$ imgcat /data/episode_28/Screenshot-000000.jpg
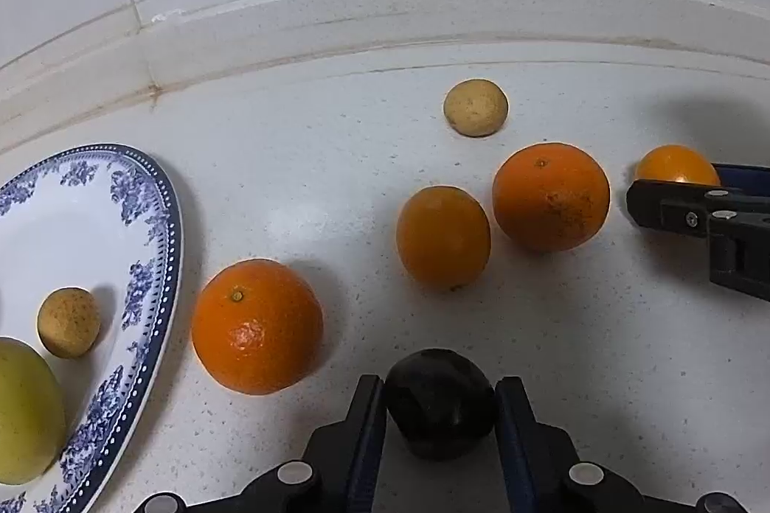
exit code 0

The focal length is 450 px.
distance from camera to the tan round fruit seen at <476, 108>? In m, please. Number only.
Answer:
0.184
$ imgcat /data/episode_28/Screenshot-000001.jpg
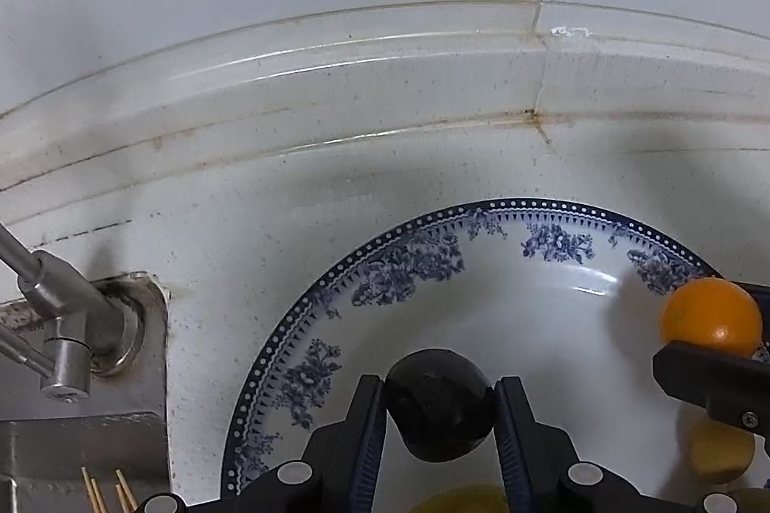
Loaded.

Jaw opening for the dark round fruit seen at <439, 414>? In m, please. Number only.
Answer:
0.026
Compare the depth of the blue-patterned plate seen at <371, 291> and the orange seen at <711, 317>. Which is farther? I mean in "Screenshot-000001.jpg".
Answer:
blue-patterned plate
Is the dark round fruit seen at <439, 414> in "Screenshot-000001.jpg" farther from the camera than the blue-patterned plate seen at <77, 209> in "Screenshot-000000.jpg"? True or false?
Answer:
false
